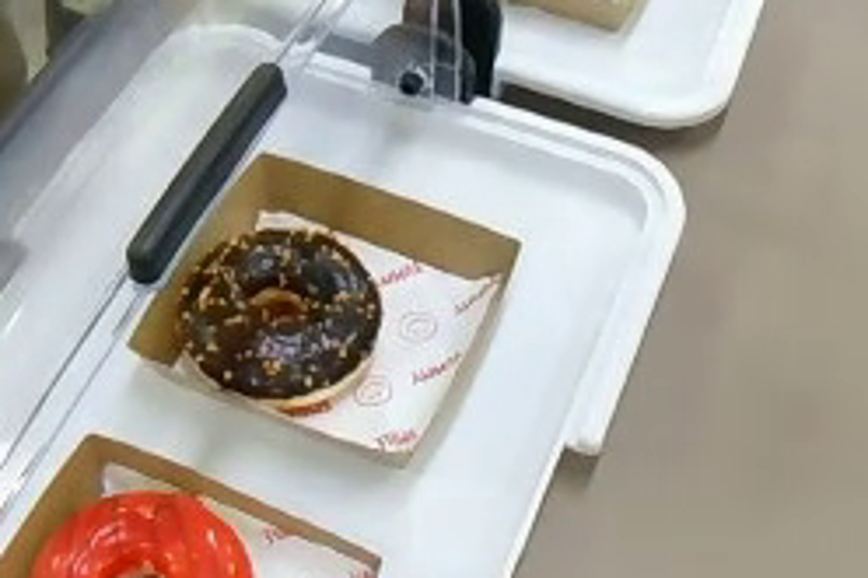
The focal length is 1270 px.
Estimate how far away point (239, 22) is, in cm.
47.2
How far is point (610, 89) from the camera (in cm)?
67.7
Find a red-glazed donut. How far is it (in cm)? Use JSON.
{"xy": [134, 541], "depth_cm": 48.8}
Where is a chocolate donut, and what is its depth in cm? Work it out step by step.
Location: (285, 310)
Opposite edges: (183, 318), (379, 318)
Size in the image = 379 - 183 = 196 px
Real size ~ 9.0 cm
Depth = focal length * real size / size in the image = 1270 * 9.0 / 196 = 58.3 cm
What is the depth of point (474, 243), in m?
0.609
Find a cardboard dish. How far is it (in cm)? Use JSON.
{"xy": [446, 278], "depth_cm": 61.2}
